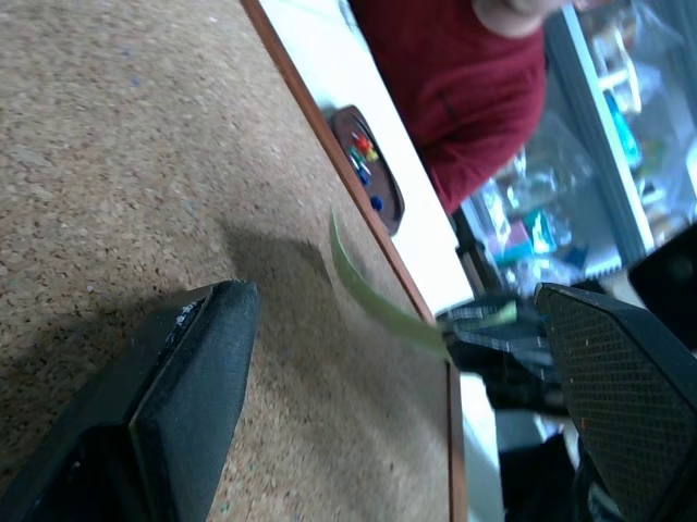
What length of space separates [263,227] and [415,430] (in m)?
0.115

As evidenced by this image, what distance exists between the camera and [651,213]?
1127mm

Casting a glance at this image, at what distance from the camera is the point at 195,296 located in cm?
8.5

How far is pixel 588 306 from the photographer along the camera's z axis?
0.081m

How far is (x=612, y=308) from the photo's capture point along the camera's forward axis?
7.6cm

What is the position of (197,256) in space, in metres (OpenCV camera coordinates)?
(-0.038, -0.002, 0.109)

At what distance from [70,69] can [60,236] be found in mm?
43

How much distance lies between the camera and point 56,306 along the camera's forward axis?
0.241ft

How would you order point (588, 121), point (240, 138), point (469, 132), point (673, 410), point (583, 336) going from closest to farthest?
point (673, 410) < point (583, 336) < point (240, 138) < point (469, 132) < point (588, 121)

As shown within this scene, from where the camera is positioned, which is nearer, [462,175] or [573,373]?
[573,373]

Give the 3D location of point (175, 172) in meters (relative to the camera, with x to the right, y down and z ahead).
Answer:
(-0.046, -0.024, 0.113)

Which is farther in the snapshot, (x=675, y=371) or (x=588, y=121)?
(x=588, y=121)

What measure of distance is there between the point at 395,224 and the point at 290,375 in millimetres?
189

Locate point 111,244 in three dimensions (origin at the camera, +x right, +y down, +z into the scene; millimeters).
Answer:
(-49, -4, 88)

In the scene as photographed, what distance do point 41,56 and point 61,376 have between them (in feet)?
0.223

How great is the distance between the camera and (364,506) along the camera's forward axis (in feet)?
0.445

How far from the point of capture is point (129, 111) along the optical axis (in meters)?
0.106

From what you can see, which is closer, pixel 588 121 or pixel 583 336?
pixel 583 336

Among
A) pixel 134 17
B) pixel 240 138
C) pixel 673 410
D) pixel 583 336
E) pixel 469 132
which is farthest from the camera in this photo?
pixel 469 132

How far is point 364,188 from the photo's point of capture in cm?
26.2

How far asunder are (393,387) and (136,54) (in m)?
0.153

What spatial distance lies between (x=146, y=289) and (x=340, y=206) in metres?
0.131

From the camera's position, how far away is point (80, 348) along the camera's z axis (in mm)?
74
